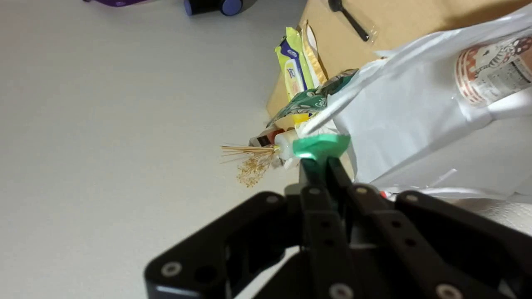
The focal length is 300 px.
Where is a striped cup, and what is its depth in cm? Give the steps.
Pixel: (494, 70)
Endpoints: (490, 44), (503, 97)
Apparent size = sqrt((503 - 490)^2 + (97 - 44)^2) = 55 px
Physical size ≈ 6.2 cm
Distance = focal length * physical size / apparent size = 300 * 6.2 / 55 = 33.8 cm
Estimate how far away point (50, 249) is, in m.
0.742
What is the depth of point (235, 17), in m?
1.274
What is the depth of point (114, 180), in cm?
85.1
